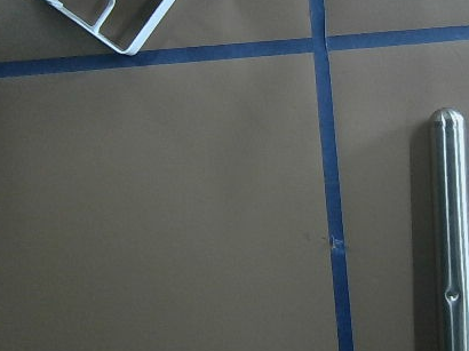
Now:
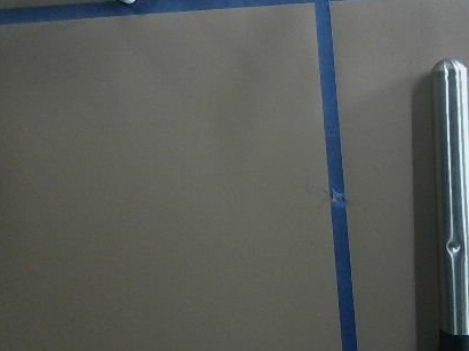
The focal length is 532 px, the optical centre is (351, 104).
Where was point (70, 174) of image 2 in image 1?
[74, 223]
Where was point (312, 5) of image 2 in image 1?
[311, 54]
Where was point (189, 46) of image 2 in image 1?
[190, 96]
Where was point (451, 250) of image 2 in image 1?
[449, 299]
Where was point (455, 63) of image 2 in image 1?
[452, 113]
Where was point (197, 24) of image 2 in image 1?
[198, 75]
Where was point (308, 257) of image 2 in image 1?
[308, 304]
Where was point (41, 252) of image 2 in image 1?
[46, 300]
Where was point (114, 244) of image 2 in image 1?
[118, 292]
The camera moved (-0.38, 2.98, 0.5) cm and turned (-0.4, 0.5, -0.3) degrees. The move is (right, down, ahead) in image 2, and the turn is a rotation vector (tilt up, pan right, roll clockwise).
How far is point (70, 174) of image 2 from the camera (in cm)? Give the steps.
Match in image 1: (74, 223)
Lens distortion: small
Without the rotation = (74, 223) rotated by (0.4, -0.5, 0.3) degrees = (68, 218)
Shift in y = 218 − 174 = 44 px
Pixels from centre = 218 − 104 = 114 px
Depth = (focal length × move down − pixels from centre × move ahead) / shift = (532 × 2.98 − 114 × 0.5) / 44 = (1585.36 − 57) / 44 = 1528.36 / 44 = 34.7 cm
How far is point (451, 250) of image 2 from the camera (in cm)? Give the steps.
Match in image 1: (449, 299)
Lens distortion: small
Without the rotation = (449, 299) rotated by (0.4, -0.5, 0.3) degrees = (443, 295)
Shift in y = 295 − 250 = 45 px
Pixels from centre = 295 − 104 = 191 px
Depth = (focal length × move down − pixels from centre × move ahead) / shift = (532 × 2.98 − 191 × 0.5) / 45 = (1585.36 − 95.5) / 45 = 1489.86 / 45 = 33.1 cm
